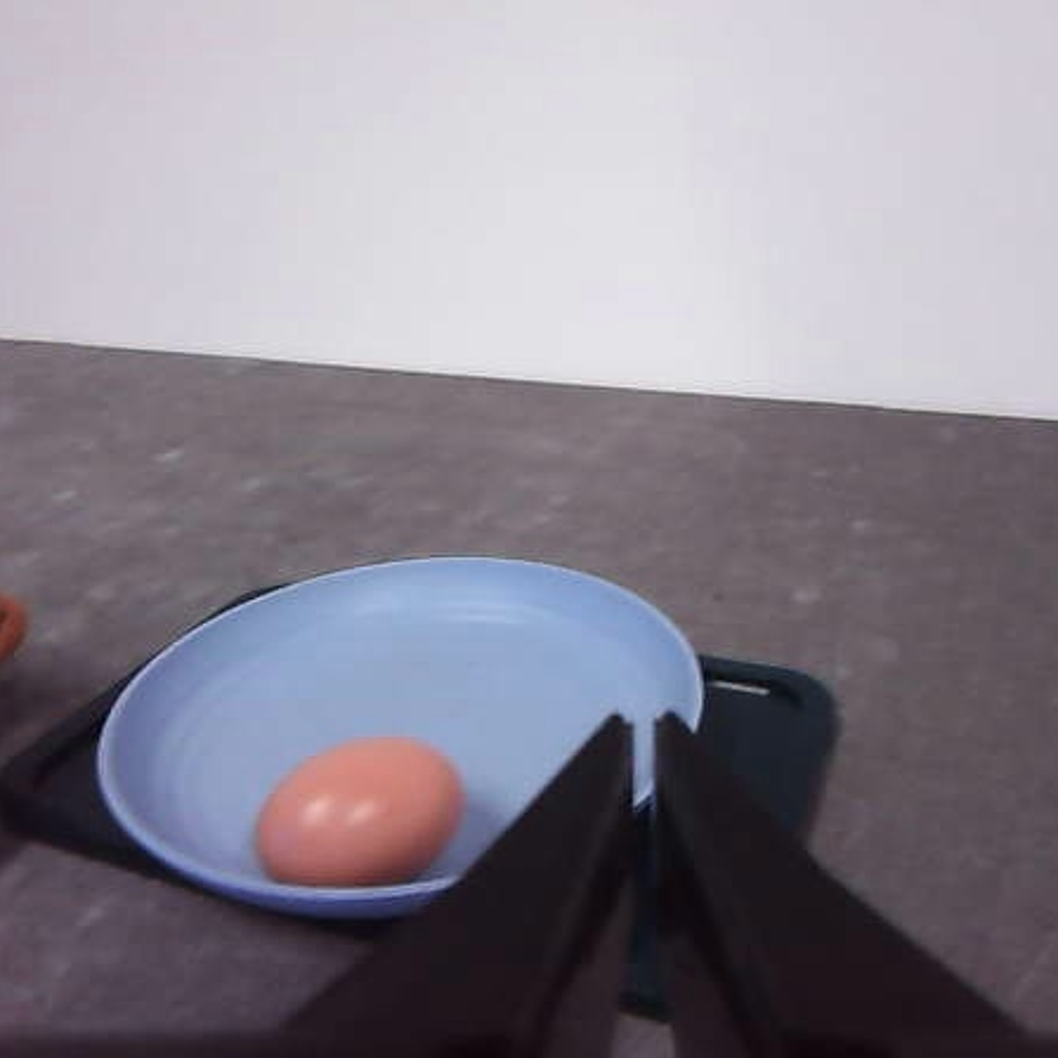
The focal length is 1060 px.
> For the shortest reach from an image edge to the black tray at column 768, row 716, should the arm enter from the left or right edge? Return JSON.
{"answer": "right"}
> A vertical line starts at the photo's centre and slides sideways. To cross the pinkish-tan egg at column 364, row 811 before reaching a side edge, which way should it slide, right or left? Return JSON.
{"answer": "left"}
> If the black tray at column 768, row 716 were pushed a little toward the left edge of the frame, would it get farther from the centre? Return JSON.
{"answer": "no"}
